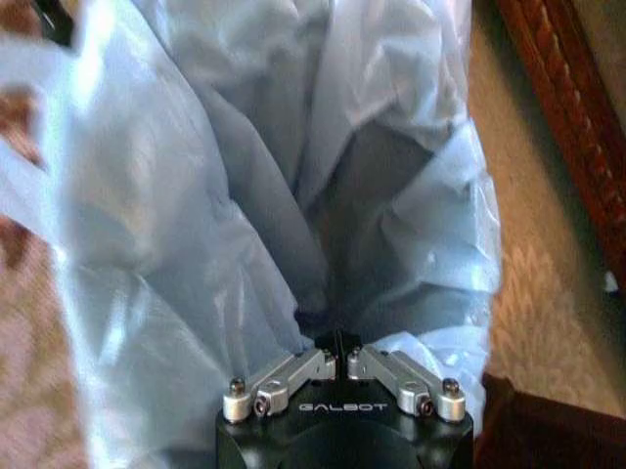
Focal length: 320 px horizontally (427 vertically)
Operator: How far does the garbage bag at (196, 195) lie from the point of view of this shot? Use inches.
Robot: 5.0 inches.
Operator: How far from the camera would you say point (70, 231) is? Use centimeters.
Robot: About 10.6 centimeters from the camera.
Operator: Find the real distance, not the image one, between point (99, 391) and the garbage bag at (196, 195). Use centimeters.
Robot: Around 6.1 centimeters, point to point.
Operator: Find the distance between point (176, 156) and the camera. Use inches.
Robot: Maybe 4.8 inches.
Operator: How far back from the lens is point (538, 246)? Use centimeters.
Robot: Around 64.5 centimeters.
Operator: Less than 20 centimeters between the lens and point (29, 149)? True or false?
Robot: false
